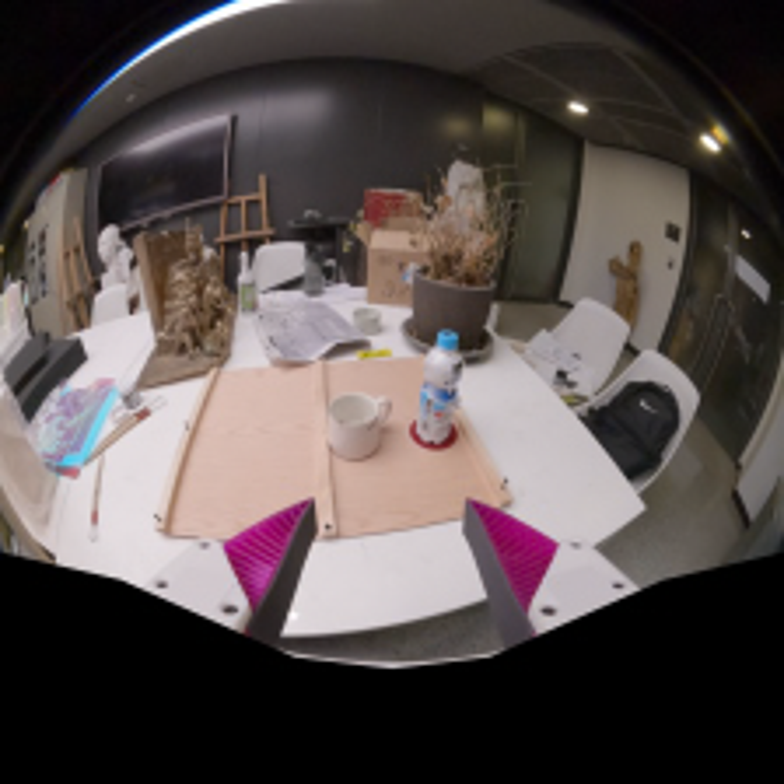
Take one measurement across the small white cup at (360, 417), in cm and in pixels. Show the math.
Real size ≈ 11.6 cm
Endpoints: (360, 393), (360, 460)
Apparent size = 460 - 393 = 67 px
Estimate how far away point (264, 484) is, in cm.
44.6
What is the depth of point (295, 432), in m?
0.55
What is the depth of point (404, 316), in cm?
102.9
